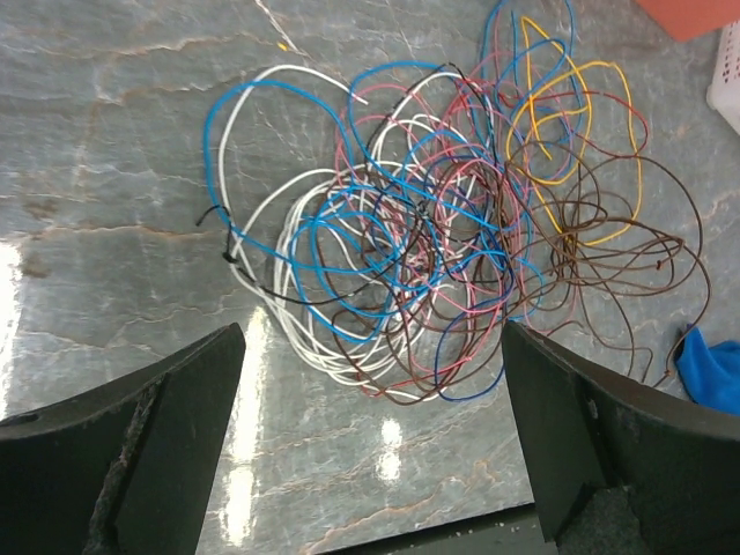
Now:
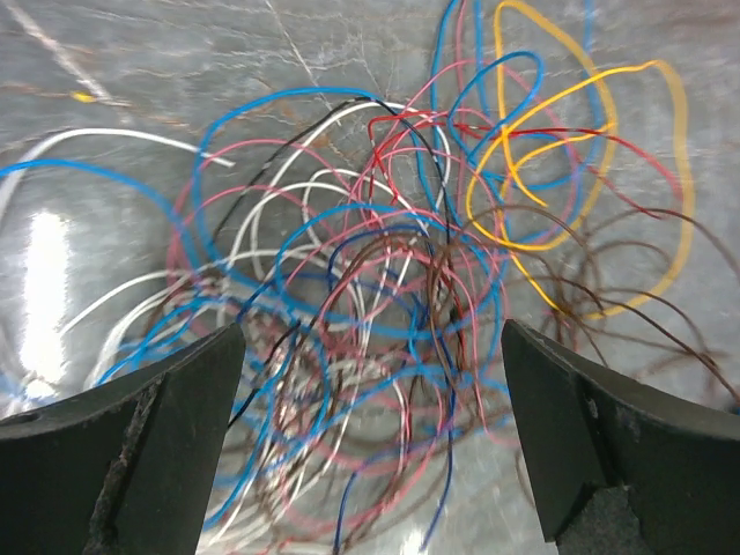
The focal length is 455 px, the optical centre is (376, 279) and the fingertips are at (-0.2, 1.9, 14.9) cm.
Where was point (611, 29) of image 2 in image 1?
[584, 44]
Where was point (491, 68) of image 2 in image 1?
[516, 60]
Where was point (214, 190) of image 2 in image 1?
[359, 117]
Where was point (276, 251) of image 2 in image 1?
[395, 163]
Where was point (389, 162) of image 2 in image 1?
[457, 114]
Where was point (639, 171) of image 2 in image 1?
[608, 144]
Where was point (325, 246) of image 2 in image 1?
[422, 165]
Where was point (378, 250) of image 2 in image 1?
[454, 172]
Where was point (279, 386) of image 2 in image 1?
[402, 255]
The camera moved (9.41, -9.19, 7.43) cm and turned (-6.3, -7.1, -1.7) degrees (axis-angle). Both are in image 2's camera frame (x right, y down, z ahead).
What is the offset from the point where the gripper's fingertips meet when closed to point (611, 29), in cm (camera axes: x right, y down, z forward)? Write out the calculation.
Match in image 1: (584, 44)
Lens distortion: small
With the camera's turn undone = (584, 44) rotated by (6.3, 7.1, 1.7) degrees = (684, -36)
Disparity in x = 684 − 611 = 73 px
Pixels from centre = 684 − 376 = 308 px
Depth = (focal length × move right − pixels from centre × move ahead) / disparity = (455 × 9.41 − 308 × 7.43) / 73 = (4281.55 − 2288.44) / 73 = 1993.11 / 73 = 27.3 cm
Right of the camera ≈ 14.3 cm
Down from the camera ≈ -15.2 cm
From the fingertips = (right, down, depth) − fingertips = (14.3, -15.2, 27.3) − (-0.2, 1.9, 14.9) = (14.5, -17.1, 12.4) cm
Would the fingertips close on that exact spot? no
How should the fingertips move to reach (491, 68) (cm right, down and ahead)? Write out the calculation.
Match in image 1: (516, 60)
Lens distortion: small
With the camera's turn undone = (516, 60) rotated by (6.3, 7.1, 1.7) degrees = (600, -13)
Disparity in x = 600 − 491 = 109 px
Pixels from centre = 600 − 376 = 224 px
Depth = (focal length × move right − pixels from centre × move ahead) / disparity = (455 × 9.41 − 224 × 7.43) / 109 = (4281.55 − 1664.32) / 109 = 2617.23 / 109 = 24.0 cm
Right of the camera = (x − centre x) × depth / focal length = (491 − 376) × 24.0 / 455 = 6.1 cm
Down from the camera = (y − centre y) × depth / focal length = (68 − 279) × 24.0 / 455 = -11.1 cm
From the fingertips = (right, down, depth) − fingertips = (6.1, -11.1, 24.0) − (-0.2, 1.9, 14.9) = (6.3, -13.0, 9.1) cm
Would the fingertips close on that exact spot? no
